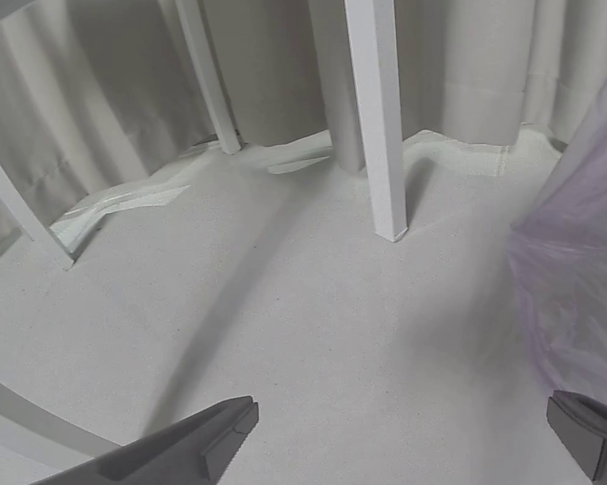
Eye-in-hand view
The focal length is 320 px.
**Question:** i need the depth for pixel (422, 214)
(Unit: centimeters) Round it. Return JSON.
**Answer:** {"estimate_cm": 35}

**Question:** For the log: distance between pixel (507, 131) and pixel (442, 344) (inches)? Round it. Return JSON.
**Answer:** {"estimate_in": 12}

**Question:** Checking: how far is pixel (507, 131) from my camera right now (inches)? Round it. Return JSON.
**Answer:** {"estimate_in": 14}

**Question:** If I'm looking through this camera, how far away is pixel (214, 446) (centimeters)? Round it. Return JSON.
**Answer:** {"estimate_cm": 8}

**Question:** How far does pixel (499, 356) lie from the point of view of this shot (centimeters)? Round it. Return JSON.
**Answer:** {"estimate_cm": 21}

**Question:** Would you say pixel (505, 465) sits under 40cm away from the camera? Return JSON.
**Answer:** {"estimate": true}

